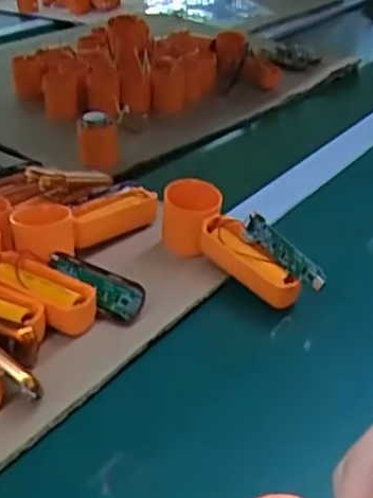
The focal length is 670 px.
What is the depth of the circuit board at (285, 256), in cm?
47.4
